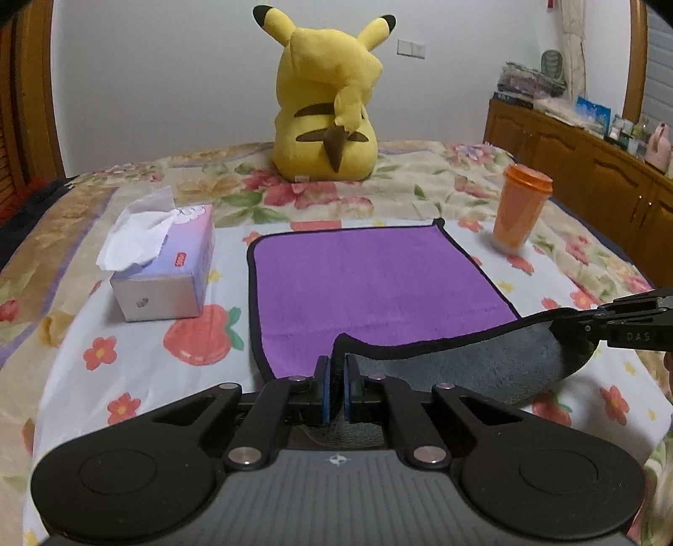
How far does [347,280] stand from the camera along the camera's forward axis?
353 mm

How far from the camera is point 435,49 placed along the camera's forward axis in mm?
1304

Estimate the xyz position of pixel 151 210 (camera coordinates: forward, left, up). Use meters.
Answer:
(0.315, 0.225, 0.096)

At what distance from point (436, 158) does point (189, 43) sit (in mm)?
1304

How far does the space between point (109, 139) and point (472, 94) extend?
2111mm

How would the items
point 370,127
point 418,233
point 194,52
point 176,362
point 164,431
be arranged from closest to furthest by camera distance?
point 164,431, point 176,362, point 418,233, point 370,127, point 194,52

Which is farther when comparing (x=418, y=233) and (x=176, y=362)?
(x=418, y=233)

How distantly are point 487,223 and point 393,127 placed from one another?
1.33m

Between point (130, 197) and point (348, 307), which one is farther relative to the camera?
point (130, 197)

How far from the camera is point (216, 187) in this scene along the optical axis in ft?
2.03

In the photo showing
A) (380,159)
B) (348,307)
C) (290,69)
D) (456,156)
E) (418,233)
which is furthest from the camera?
(456,156)

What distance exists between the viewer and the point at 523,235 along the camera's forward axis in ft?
1.38

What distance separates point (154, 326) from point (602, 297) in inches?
25.91

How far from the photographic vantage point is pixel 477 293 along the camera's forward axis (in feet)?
1.16

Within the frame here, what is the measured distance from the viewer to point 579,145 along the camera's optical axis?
3.377 ft

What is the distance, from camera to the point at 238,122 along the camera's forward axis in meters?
1.37

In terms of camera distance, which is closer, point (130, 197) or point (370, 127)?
point (130, 197)

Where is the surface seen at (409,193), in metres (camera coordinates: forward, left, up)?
(0.635, -0.146, 0.208)

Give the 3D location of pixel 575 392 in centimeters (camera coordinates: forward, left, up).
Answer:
(24.4, -24.3, -10.5)

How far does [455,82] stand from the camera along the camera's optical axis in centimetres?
145.1

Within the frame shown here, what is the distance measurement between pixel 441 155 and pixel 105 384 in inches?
39.51

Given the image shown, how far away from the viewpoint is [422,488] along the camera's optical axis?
49 mm

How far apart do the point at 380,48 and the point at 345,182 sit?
1.24m
